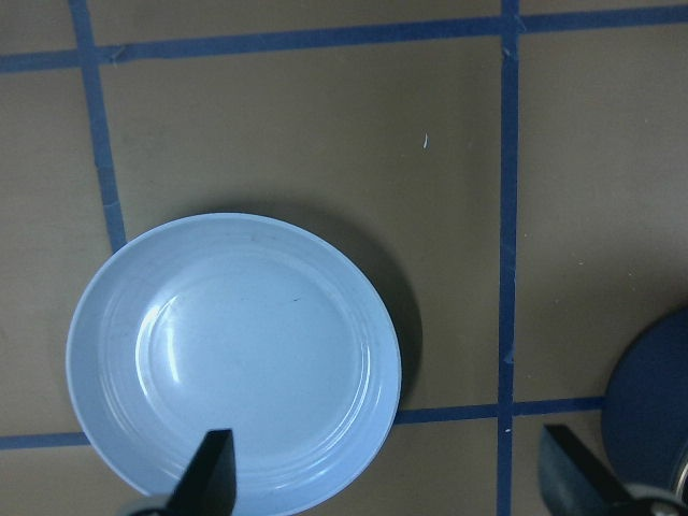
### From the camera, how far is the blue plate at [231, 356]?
32 centimeters.

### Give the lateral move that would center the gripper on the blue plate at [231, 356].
Left by 9 centimeters.

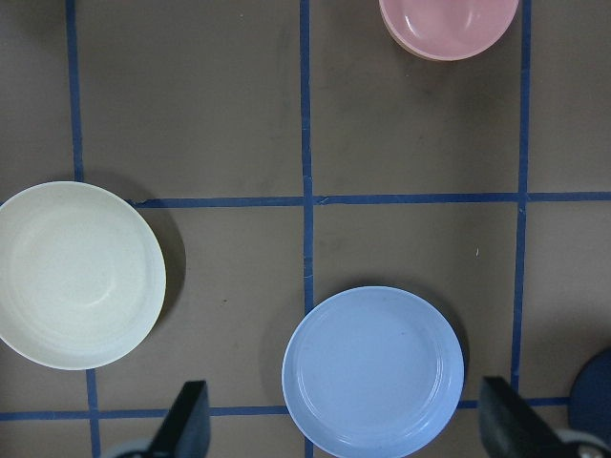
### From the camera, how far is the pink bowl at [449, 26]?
47 centimeters.

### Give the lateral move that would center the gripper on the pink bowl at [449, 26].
Right by 14 centimeters.

